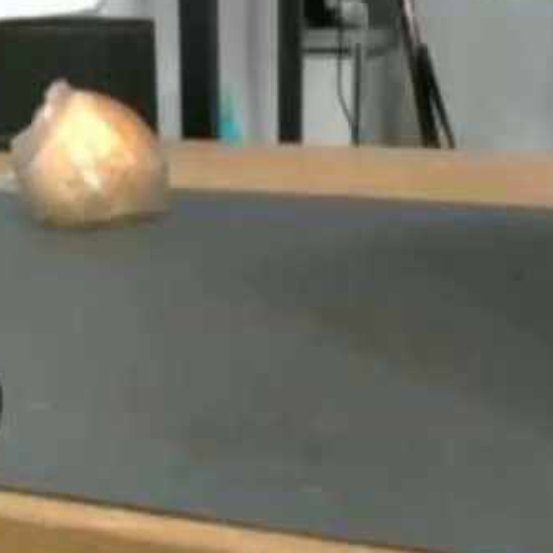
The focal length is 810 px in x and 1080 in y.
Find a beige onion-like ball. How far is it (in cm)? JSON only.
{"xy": [89, 162], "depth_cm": 49.0}
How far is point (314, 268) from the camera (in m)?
0.438
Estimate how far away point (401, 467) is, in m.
0.263
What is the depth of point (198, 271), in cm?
43.2
